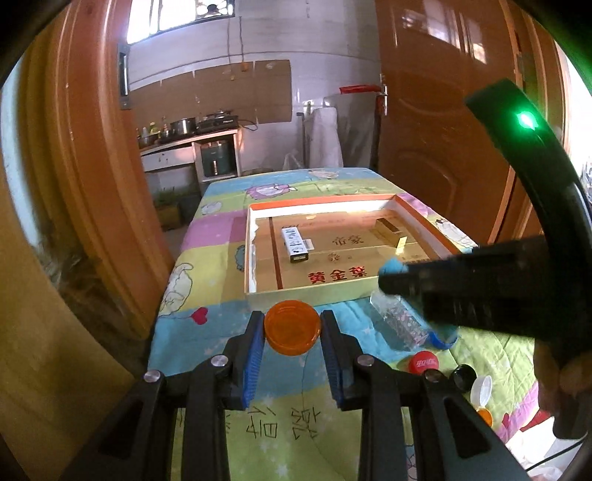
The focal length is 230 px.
distance camera pixel 410,209
Answer:
About 15.0 in
From the camera, how far is pixel 232,216?
Answer:
About 17.2 in
Is pixel 340,144 nearer to the point the photo was taken from than pixel 284,430?
Answer:
No
Report the depth difference of pixel 343,131 with respect to pixel 319,211.
Answer:
About 48.1 in
Estimate depth: pixel 444,162.
Answer:
About 25.3 in
Please estimate how far pixel 340,144 lies from pixel 319,211.
Answer:
About 61.7 in
Could you work out the distance between pixel 410,209 and pixel 444,162?
Answer:
About 19.5 in
